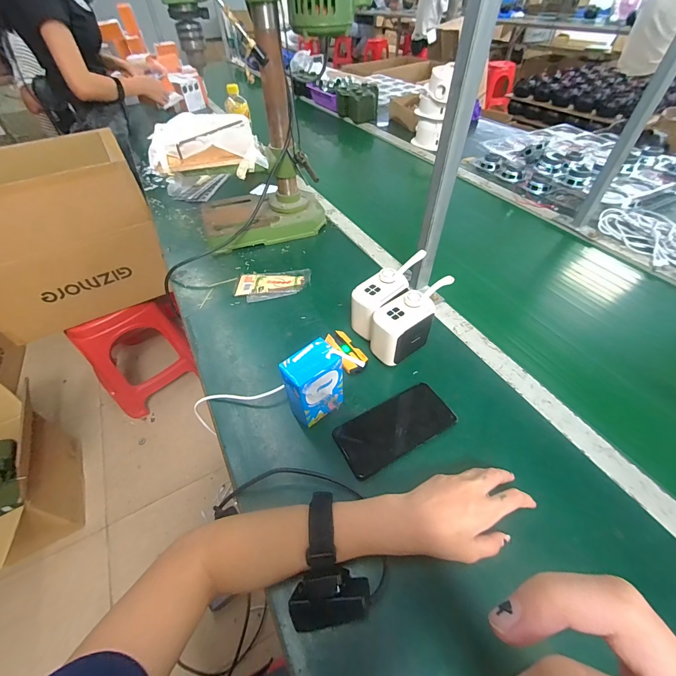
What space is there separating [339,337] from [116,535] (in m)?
1.131

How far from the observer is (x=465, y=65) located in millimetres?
355

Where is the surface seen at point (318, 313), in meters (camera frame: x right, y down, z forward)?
(-0.036, -0.044, 0.576)

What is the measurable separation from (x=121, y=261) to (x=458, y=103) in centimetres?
101.0

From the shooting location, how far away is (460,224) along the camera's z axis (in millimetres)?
1135

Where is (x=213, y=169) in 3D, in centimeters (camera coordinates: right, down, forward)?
(-24.1, -32.6, 61.5)

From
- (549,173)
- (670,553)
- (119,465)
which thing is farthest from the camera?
(119,465)

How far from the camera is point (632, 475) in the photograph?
0.378m

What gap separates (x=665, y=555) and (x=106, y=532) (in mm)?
1393

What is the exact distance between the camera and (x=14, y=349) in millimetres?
1582

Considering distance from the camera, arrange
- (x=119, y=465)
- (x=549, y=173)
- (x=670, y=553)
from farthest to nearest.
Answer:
(x=119, y=465)
(x=549, y=173)
(x=670, y=553)

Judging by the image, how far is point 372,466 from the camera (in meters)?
0.390

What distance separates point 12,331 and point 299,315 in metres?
0.972

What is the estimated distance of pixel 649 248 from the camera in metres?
0.663

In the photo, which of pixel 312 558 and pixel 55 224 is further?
pixel 55 224

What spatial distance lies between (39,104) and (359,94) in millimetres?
1274

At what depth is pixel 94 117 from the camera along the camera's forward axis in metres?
1.203

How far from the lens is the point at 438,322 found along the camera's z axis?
1.796 feet

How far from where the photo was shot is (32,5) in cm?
97.4

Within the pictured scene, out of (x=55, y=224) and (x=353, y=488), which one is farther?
(x=55, y=224)

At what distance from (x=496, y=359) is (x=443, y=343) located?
0.082 meters

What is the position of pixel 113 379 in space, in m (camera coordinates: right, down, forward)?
(-0.894, 0.164, 1.265)
